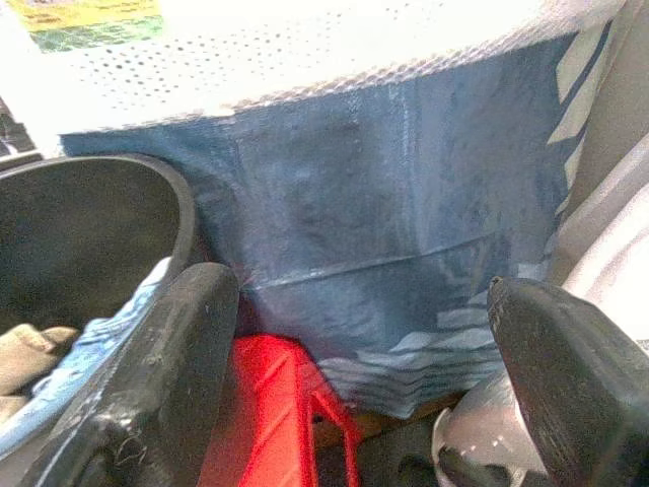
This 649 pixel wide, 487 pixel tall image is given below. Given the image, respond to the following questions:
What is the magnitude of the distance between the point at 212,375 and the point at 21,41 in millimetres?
321

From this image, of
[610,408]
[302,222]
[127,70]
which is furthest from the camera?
[302,222]

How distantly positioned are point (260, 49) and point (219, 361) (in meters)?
0.280

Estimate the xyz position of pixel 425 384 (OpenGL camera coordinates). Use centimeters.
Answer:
(15.5, -22.5, -65.7)

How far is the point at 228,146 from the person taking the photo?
361mm

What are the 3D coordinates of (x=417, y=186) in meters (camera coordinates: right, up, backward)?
(0.091, 0.058, -0.424)

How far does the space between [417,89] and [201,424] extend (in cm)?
34.8

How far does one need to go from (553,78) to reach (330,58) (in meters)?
0.221

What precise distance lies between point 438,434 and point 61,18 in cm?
62.2

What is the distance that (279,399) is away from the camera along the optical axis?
435 mm

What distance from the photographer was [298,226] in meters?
0.432

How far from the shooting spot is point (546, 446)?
0.076 metres

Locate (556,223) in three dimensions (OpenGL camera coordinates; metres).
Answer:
(0.279, 0.024, -0.502)

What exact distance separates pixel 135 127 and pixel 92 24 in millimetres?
83

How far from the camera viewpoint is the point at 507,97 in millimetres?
384

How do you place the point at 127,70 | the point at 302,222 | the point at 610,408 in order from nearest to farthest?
1. the point at 610,408
2. the point at 127,70
3. the point at 302,222

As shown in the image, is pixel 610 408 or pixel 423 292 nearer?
pixel 610 408

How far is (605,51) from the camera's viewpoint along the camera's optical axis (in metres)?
0.390

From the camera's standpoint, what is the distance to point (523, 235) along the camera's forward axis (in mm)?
493

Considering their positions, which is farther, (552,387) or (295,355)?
(295,355)

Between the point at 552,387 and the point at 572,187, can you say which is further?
the point at 572,187

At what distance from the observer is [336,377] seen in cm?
63.8

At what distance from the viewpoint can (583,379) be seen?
0.217 ft
